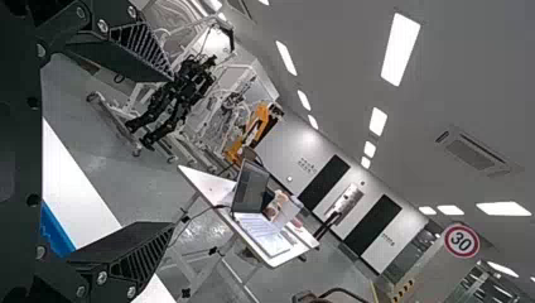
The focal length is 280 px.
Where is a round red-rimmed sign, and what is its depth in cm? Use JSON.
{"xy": [461, 239], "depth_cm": 398.5}
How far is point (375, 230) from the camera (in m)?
8.71
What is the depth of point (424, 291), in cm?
660.1
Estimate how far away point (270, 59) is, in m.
6.89
